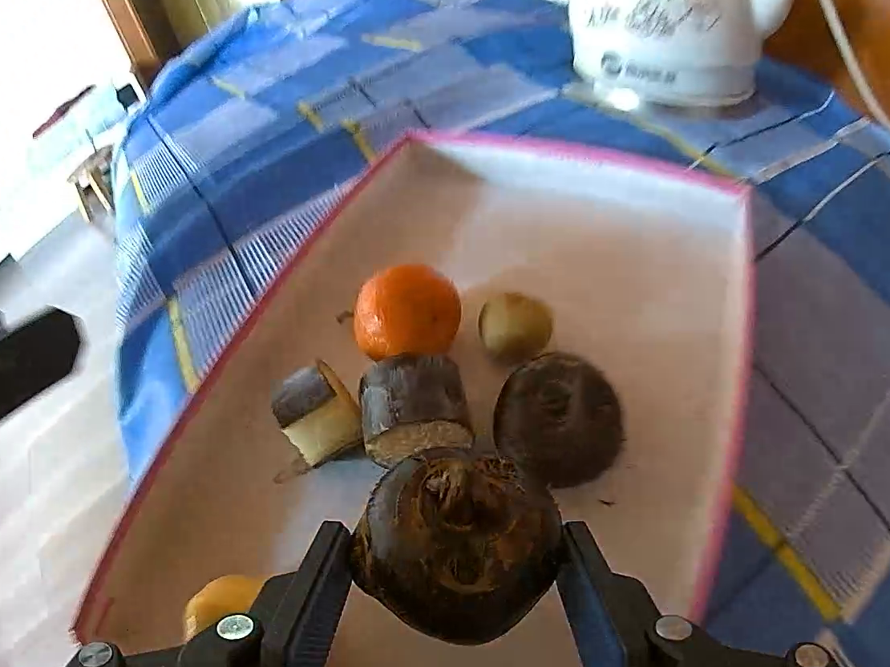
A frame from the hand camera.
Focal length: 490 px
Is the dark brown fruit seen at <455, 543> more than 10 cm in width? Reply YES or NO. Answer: NO.
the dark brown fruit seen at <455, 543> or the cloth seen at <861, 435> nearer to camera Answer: The dark brown fruit.
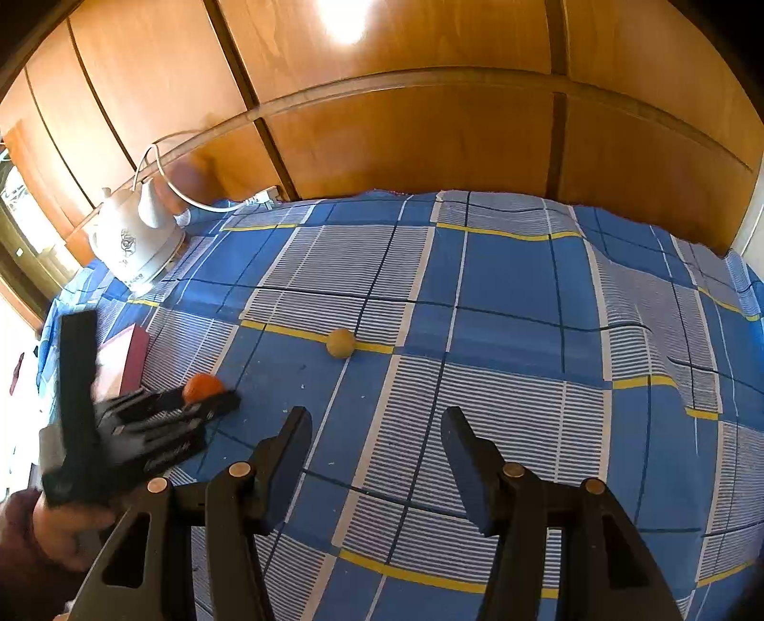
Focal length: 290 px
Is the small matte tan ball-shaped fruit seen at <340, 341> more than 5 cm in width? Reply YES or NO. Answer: NO.
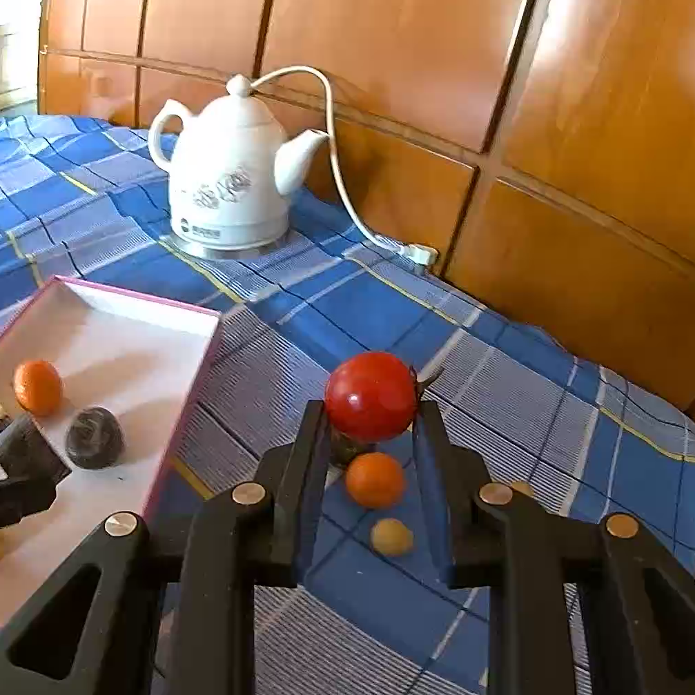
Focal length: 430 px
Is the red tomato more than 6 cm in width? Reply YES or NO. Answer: NO.
